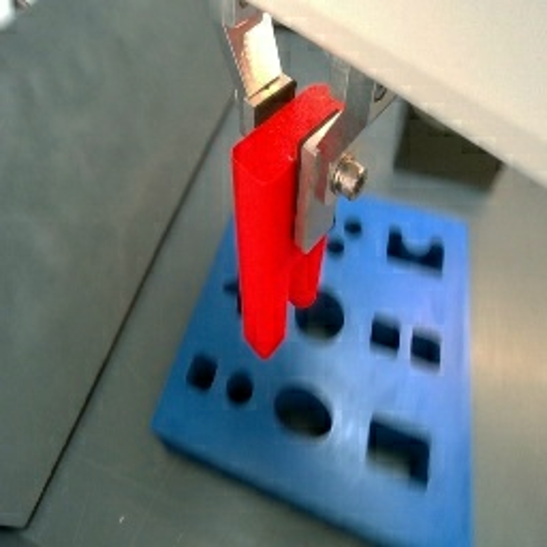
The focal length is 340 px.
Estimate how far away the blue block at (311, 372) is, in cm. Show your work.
Real size ≈ 23.4 cm
Edge pixels: (172, 372), (466, 372)
Apparent size = 466 - 172 = 294 px
Depth = focal length · real size / apparent size = 340 · 23.4 / 294 = 27.1 cm
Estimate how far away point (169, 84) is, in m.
0.431
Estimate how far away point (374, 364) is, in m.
0.266
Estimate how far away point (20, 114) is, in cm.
30.4
